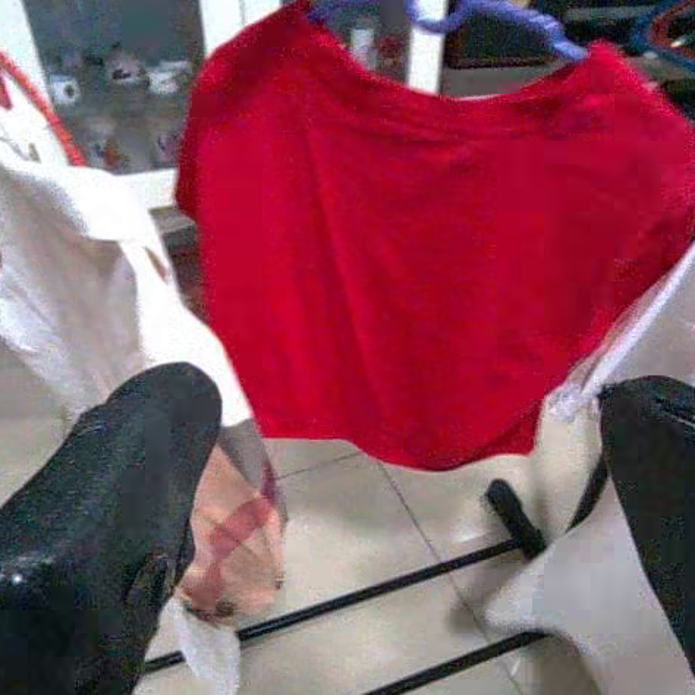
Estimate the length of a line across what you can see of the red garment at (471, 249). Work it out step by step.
True size: about 37.8 cm
Edge pixels: (185, 210), (659, 276)
Size in the image = sqrt((659 - 185)^2 + (276 - 210)^2) = 479 px
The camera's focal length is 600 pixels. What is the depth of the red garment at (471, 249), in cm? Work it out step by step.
Distance from the camera = focal length * true size / size in the image = 600 * 37.8 / 479 = 47.3 cm
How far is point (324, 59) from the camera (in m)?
0.39
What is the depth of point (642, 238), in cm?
37.9
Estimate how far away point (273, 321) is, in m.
0.54
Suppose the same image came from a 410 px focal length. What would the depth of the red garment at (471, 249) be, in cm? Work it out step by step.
Distance from the camera = focal length * true size / size in the image = 410 * 37.8 / 479 = 32.4 cm
